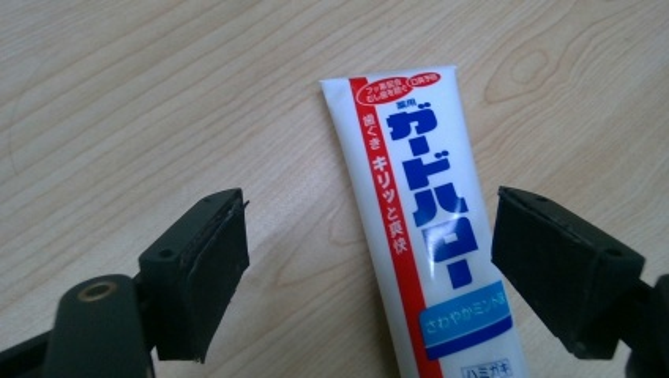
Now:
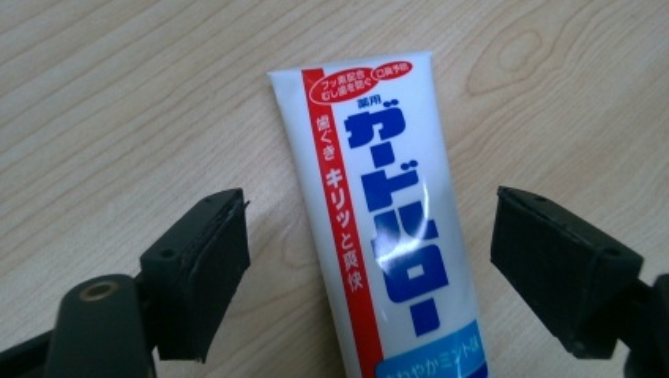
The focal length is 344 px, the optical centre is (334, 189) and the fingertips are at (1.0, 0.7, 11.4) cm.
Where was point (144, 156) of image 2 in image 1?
[212, 148]
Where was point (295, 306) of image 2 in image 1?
[341, 277]
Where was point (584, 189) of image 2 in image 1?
[590, 185]
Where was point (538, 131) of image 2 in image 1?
[548, 134]
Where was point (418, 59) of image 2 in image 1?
[445, 70]
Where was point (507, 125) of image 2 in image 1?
[520, 128]
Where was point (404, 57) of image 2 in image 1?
[433, 69]
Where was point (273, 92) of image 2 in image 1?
[323, 96]
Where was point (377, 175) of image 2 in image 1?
[415, 161]
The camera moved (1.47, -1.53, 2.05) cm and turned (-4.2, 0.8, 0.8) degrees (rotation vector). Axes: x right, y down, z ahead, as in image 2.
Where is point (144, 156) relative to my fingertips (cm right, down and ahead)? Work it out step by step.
Same point in image 1: (212, 148)
Lens distortion: small
Corrected for the turn = (212, 148) rotated by (4.2, -0.8, -0.8) degrees = (204, 124)
Disparity in x = 204 - 144 = 60 px
Pixels from centre = 204 - 334 = -130 px
Depth = (focal length · move right - pixels from centre · move ahead) / disparity = (344 · 1.47 - (-130) · 2.05) / 60 = (505.68 - (-266.5)) / 60 = 772.18 / 60 = 12.9 cm
Right of the camera = (x - centre x) · depth / focal length = (144 - 334) · 12.9 / 344 = -7.1 cm
Down from the camera = (y - centre y) · depth / focal length = (156 - 189) · 12.9 / 344 = -1.2 cm
Offset = (right, down, depth) - fingertips = (-7.1, -1.2, 12.9) - (1.0, 0.7, 11.4) = (-8.1, -1.9, 1.5) cm
Between the fingers? no
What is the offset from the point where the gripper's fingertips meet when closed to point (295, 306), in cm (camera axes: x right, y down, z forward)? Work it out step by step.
Same point in image 1: (341, 277)
Lens distortion: small
Corrected for the turn = (341, 277) rotated by (4.2, -0.8, -0.8) degrees = (337, 250)
Disparity in y = 250 - 306 = -56 px
Pixels from centre = 250 - 189 = 61 px
Depth = (focal length · move down - pixels from centre · move ahead) / disparity = (344 · (-1.53) - 61 · 2.05) / (-56) = (-526.32 - 125.05) / (-56) = -651.37 / (-56) = 11.6 cm
Right of the camera = (x - centre x) · depth / focal length = (295 - 334) · 11.6 / 344 = -1.3 cm
Down from the camera = (y - centre y) · depth / focal length = (306 - 189) · 11.6 / 344 = 3.9 cm
Offset = (right, down, depth) - fingertips = (-1.3, 3.9, 11.6) - (1.0, 0.7, 11.4) = (-2.3, 3.2, 0.2) cm
Between the fingers? no
